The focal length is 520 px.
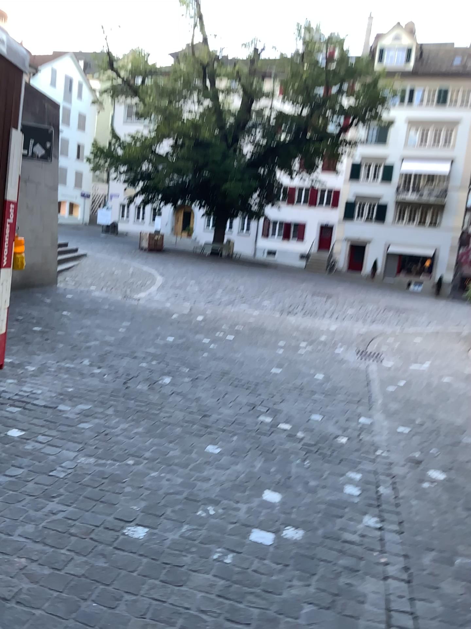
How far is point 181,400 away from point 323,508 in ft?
5.46

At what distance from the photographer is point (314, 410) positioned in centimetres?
446

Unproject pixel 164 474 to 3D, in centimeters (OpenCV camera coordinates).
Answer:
(-39, 92, 289)

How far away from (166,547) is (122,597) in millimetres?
375

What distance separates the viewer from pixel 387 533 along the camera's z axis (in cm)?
264

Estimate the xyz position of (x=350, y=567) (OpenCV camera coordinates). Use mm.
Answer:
(509, 1138, 2293)

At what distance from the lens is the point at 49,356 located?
4801mm

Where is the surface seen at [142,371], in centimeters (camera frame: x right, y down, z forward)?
(-83, 57, 468)

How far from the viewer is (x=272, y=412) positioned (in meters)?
4.23

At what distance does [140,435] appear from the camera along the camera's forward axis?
3.39 meters

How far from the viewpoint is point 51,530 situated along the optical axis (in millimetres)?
2225

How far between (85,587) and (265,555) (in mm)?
774

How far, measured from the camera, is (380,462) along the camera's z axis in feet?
11.7

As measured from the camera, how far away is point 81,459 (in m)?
2.92

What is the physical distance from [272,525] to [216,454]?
79cm

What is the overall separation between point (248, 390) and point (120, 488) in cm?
214

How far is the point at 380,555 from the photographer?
2432 millimetres
